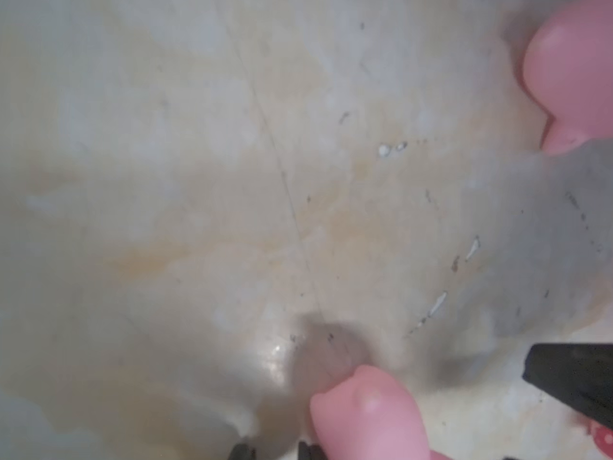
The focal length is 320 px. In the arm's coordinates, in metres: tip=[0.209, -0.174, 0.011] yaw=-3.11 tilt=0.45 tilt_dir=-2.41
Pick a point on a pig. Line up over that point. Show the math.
Pig: at (370, 440)
Spot straight below the gripper: (264, 447)
Offset right in the image ≈ 0.020 m
Offset up in the image ≈ 0.012 m
Image right, in the arm's axes = (cos(yaw), sin(yaw)) = (cos(-3.11), sin(-3.11)) = (-1.000, -0.032)
Image up, in the arm's axes = (-sin(yaw), cos(yaw)) = (0.032, -1.000)
Move = offset right · image right + offset up · image up = 0.020 · (-1.000, -0.032) + 0.012 · (0.032, -1.000) = (-0.020, -0.013) m
New position = tip + move = (0.209, -0.174) + (-0.020, -0.013) = (0.189, -0.187) m
Length of the move = √((-0.020)² + (-0.013)²) = 0.024 m
Lined up to begin with (within 0.02 m)? 0.024 ≥ 0.02, so no
